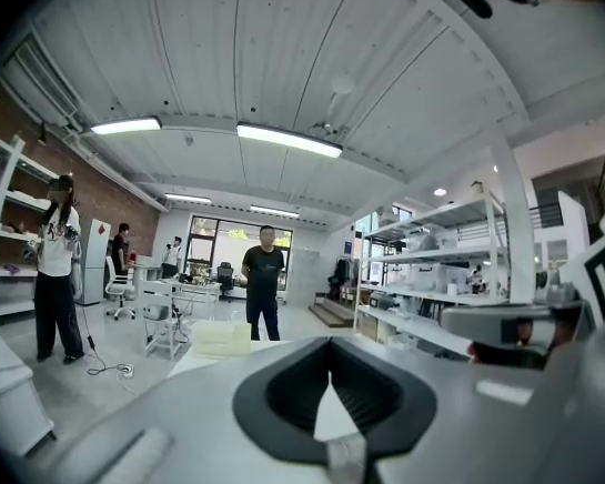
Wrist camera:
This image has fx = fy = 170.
d_depth(the point at (289, 119), the point at (240, 125)) (centimetres):
27
which nearer the point at (189, 128) vs the point at (353, 300):
point at (189, 128)
farther from lens, the point at (270, 221) or the point at (299, 198):
point at (270, 221)
the point at (234, 125) depth (centimetres):
180
line length the point at (270, 221) to the point at (299, 198) (centimetres):
185
